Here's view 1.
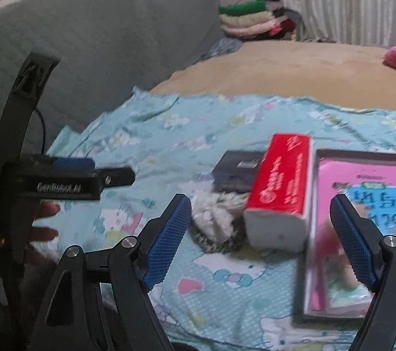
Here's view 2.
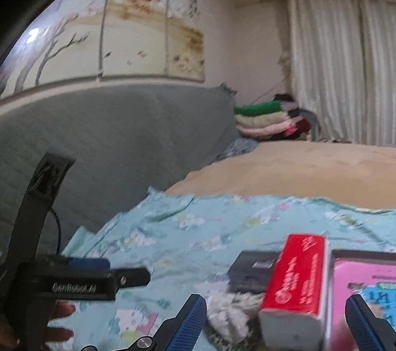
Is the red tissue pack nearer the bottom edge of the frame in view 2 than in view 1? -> Yes
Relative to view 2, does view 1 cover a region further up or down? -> Down
